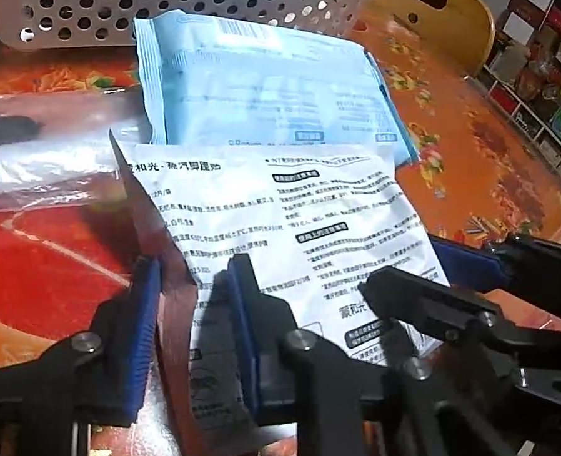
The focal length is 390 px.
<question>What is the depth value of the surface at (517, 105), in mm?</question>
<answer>2276 mm</answer>
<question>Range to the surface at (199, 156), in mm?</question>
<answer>147 mm</answer>
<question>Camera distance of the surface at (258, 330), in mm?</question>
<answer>90 mm</answer>
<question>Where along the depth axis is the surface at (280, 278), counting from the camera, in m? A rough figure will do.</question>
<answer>0.14 m</answer>
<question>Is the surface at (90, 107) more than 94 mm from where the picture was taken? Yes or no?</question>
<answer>Yes</answer>
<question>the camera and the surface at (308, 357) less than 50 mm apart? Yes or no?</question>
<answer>No</answer>
